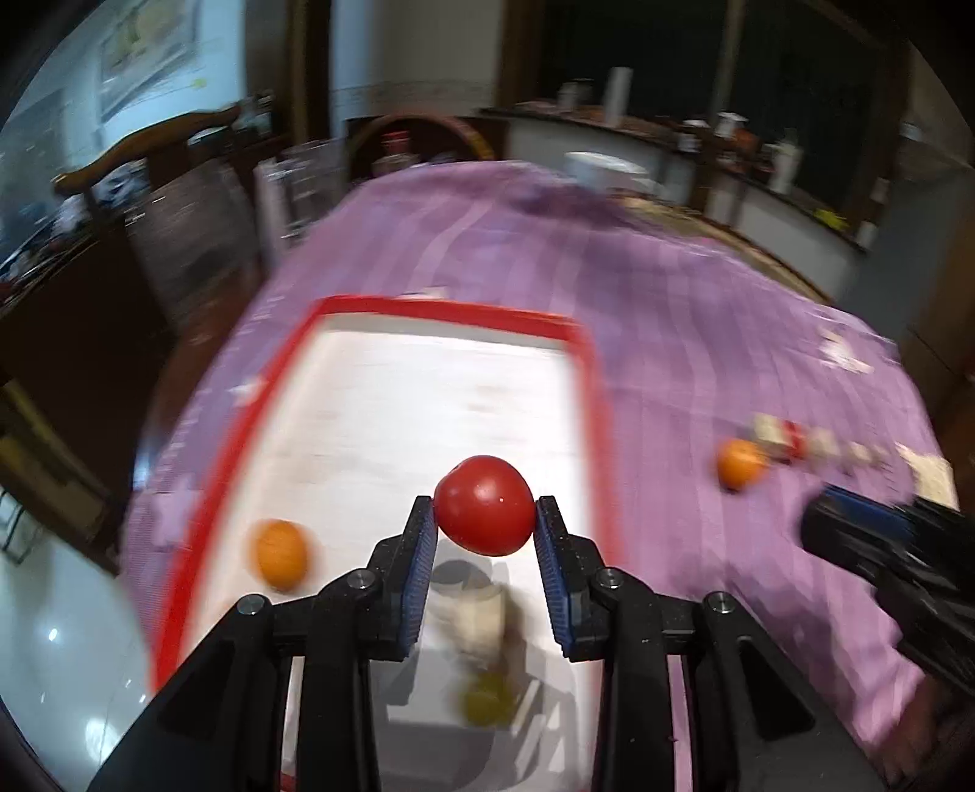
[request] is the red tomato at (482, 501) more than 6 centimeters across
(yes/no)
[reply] no
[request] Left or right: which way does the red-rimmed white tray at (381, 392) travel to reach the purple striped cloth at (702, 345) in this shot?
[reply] right
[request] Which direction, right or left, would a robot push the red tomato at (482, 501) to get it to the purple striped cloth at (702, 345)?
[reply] right
